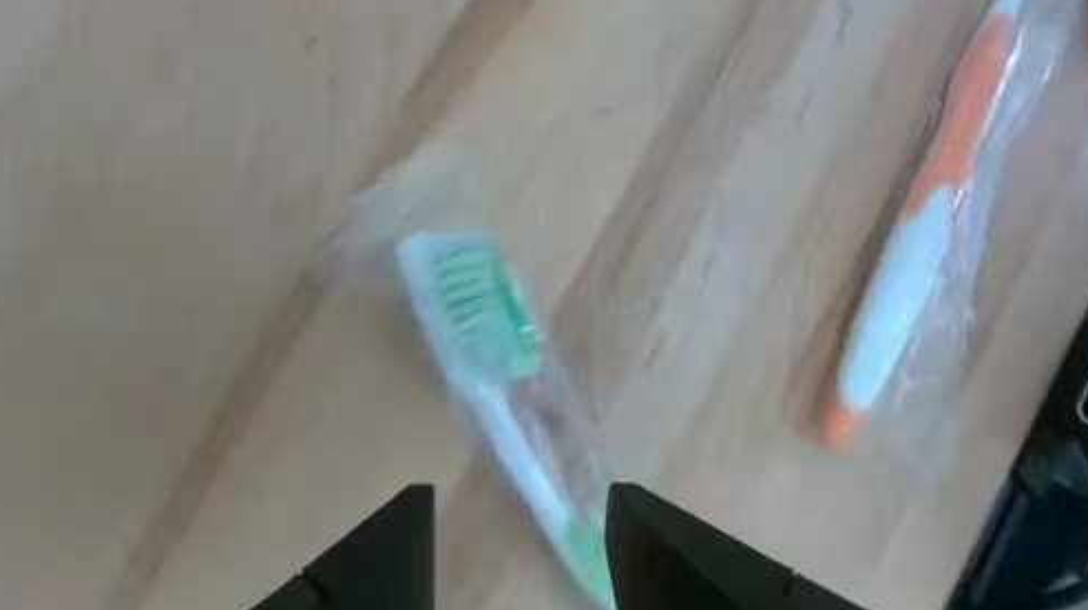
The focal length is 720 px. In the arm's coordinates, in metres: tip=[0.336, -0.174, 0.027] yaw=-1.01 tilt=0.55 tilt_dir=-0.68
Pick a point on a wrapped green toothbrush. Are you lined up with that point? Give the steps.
Wrapped green toothbrush: pixel (492, 376)
Going straight down, the gripper lands at: (419, 457)
Gap right in the picture ~ 0.015 m
Gap up in the picture ~ 0.015 m
Picture right, in the arm's axes = (cos(yaw), sin(yaw)) = (cos(-1.01), sin(-1.01)) = (0.532, -0.847)
Picture up, in the arm's axes = (-sin(yaw), cos(yaw)) = (0.847, 0.532)
Move = gap right * picture right + gap up * picture up = 0.015 * (0.532, -0.847) + 0.015 * (0.847, 0.532) = (0.021, -0.005) m
New position = tip + move = (0.336, -0.174) + (0.021, -0.005) = (0.357, -0.179) m
Length of the move = sqrt(0.021**2 + (-0.005)**2) = 0.022 m
Lined up (within 0.02 m)? 0.022 >= 0.02, so no
